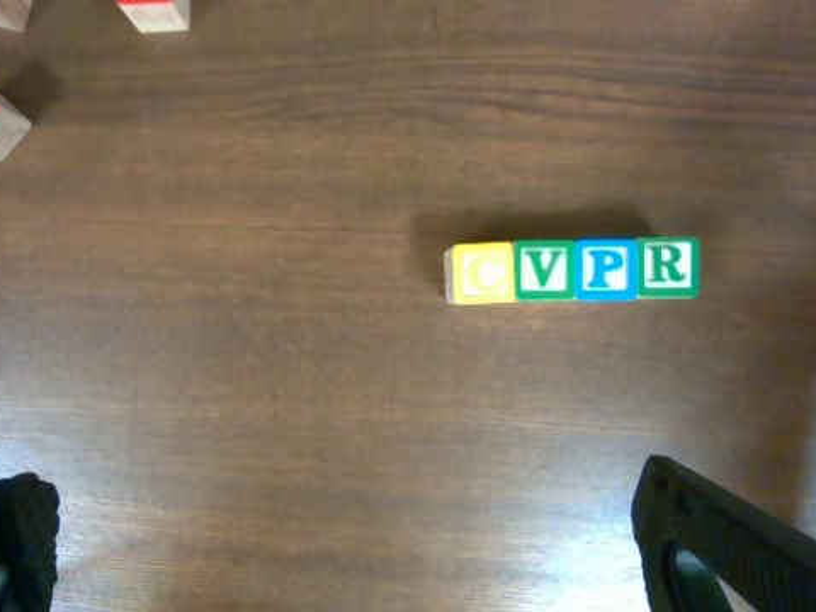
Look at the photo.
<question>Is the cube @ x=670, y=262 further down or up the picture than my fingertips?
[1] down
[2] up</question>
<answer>2</answer>
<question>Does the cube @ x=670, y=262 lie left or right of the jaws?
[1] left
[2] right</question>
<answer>2</answer>
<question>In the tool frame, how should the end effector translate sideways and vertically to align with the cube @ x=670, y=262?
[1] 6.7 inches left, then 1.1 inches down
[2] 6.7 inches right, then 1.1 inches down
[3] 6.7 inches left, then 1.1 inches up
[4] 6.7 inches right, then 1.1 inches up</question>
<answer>2</answer>
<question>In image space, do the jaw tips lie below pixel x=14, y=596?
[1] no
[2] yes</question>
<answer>1</answer>
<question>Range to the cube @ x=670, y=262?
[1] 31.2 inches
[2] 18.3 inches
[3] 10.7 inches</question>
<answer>3</answer>
